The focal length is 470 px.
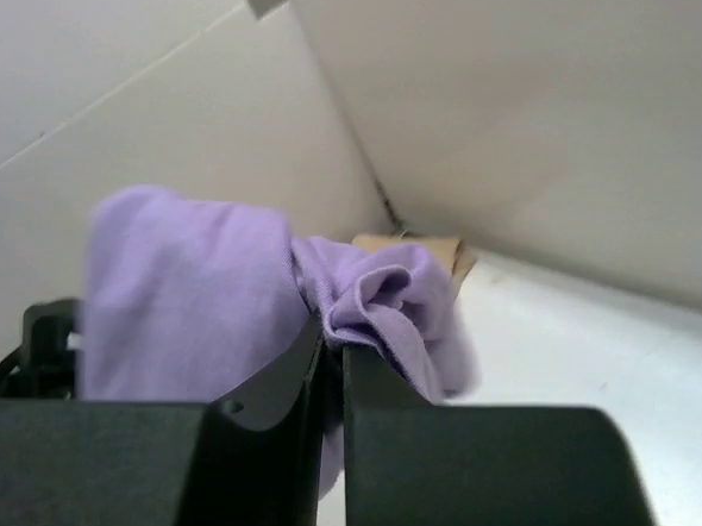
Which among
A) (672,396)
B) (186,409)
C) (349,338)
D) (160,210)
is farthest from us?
(672,396)

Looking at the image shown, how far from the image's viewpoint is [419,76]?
0.72 m

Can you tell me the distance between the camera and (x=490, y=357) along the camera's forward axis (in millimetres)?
719

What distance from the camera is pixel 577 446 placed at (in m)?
0.03

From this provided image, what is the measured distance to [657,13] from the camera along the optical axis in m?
0.43

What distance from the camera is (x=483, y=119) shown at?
689 mm

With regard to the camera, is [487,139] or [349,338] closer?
[349,338]

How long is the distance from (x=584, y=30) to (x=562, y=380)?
0.45 meters

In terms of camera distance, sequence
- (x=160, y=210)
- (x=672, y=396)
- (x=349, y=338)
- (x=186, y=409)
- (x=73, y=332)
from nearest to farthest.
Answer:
(x=186, y=409)
(x=349, y=338)
(x=160, y=210)
(x=73, y=332)
(x=672, y=396)

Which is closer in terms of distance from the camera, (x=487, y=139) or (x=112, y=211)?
(x=112, y=211)

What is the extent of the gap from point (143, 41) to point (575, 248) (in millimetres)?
741

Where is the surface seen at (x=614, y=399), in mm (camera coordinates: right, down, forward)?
(347, 179, 601)

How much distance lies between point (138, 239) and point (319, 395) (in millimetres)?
121

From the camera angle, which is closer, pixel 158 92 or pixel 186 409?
pixel 186 409

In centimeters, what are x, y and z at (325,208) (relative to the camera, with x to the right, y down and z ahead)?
(-5.3, -11.4, 98.4)

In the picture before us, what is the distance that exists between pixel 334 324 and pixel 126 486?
0.09 meters

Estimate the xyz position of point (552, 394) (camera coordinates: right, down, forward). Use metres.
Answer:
(0.281, 0.183, 0.641)

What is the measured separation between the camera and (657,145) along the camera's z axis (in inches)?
20.79

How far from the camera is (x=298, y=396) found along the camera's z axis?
0.08 m

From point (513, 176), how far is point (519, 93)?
0.536 feet

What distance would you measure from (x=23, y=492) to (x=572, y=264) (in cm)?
84.0

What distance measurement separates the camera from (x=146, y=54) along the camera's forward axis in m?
0.68

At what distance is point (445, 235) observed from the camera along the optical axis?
0.99 meters
